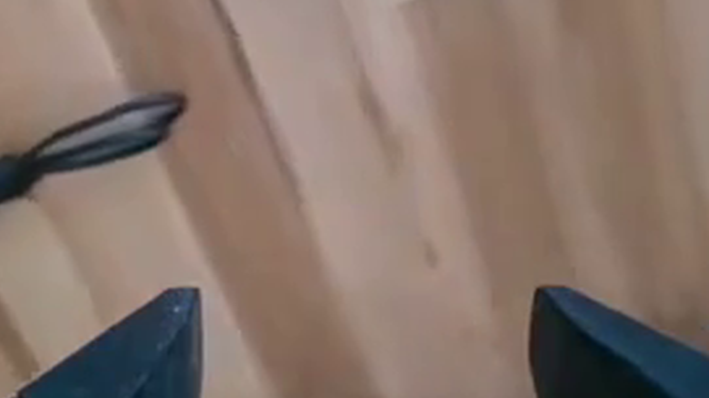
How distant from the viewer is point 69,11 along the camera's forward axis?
0.288m

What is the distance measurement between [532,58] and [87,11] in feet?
0.513

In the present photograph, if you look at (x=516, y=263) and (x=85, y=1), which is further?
(x=516, y=263)

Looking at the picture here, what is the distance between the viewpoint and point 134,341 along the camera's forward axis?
0.085 meters

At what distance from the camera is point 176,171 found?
317 mm

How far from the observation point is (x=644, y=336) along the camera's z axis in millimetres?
92

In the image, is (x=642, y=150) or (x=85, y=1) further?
(x=642, y=150)

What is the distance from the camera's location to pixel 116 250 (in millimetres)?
332

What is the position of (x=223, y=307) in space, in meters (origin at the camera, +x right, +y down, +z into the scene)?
(-0.054, 0.044, 0.345)

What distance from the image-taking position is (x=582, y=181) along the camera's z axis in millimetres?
323

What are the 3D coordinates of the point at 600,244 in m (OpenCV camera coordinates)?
(0.094, 0.018, 0.336)

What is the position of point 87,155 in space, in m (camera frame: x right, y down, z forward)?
(-0.100, -0.016, 0.310)

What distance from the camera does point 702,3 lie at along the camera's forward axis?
0.294 meters

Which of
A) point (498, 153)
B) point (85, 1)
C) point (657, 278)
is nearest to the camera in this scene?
point (85, 1)

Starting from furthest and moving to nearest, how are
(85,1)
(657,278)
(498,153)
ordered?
(657,278), (498,153), (85,1)

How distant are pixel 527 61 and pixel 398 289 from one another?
0.339ft

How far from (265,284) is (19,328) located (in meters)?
0.107

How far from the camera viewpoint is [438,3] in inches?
11.45

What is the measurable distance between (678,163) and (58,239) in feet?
0.783

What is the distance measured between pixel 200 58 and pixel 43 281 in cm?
11.7

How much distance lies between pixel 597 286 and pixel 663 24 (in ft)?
0.350

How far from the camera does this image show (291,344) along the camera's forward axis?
0.355m

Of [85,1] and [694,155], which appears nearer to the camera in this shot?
[85,1]
